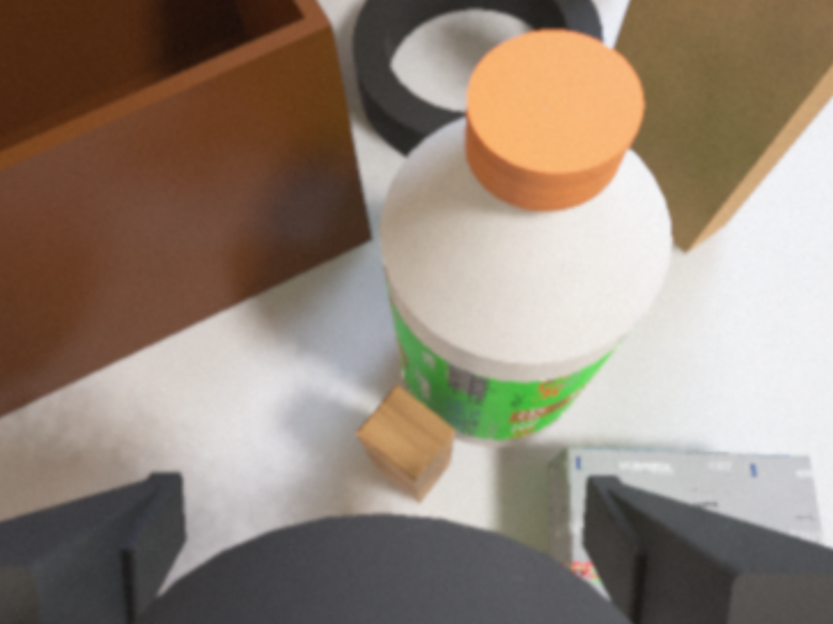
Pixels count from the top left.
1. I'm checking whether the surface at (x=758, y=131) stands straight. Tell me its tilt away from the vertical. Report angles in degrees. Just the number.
0
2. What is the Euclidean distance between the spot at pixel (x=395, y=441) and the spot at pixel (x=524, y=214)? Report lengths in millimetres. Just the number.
81
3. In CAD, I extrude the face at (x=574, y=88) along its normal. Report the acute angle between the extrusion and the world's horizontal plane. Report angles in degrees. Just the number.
90
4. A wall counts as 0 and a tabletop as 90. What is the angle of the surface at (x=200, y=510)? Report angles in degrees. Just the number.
90
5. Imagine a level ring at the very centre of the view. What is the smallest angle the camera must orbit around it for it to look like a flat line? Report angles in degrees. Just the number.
69
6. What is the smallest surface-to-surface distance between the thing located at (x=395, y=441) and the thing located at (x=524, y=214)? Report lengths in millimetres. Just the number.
7
